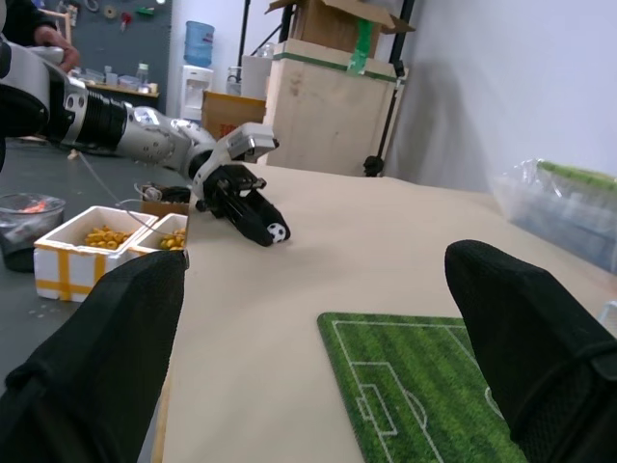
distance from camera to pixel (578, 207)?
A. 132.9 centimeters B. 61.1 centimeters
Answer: B.
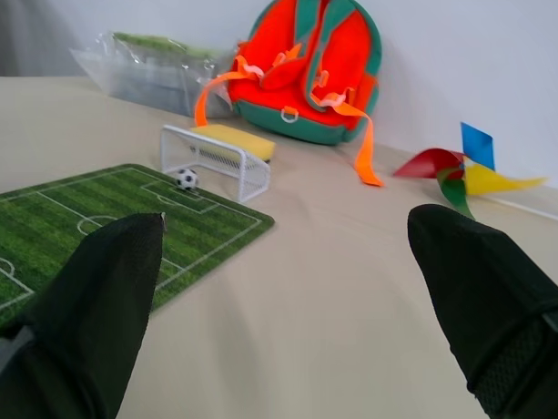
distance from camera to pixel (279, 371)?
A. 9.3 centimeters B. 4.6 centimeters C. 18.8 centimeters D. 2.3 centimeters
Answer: C.
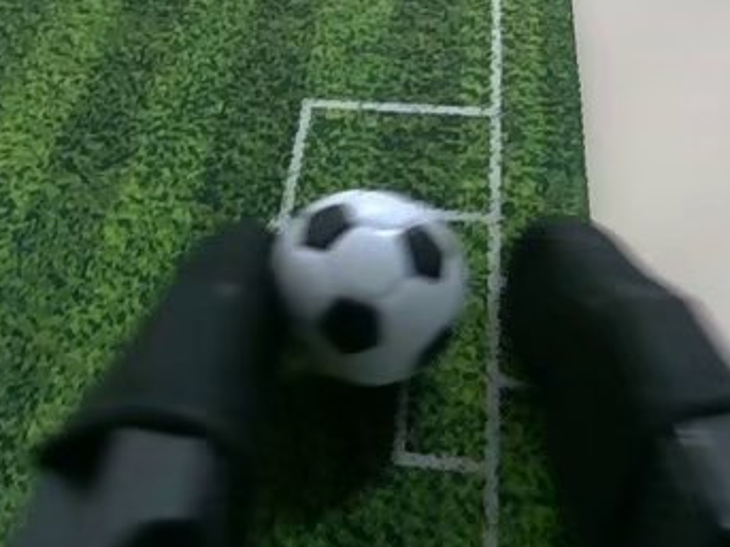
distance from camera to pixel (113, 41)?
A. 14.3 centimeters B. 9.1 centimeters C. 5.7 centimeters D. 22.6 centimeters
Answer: A.
